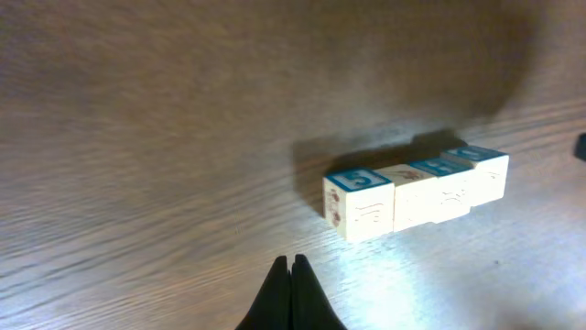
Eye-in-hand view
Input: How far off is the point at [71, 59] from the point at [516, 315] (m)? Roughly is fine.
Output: I'd say 0.43 m.
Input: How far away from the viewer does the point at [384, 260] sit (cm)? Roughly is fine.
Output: 22 cm or so.
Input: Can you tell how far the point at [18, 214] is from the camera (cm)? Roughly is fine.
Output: The camera is 13 cm from the point at [18, 214].
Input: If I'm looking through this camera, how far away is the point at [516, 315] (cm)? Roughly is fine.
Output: I'd estimate 31 cm.
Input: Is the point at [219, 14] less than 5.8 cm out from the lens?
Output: nope
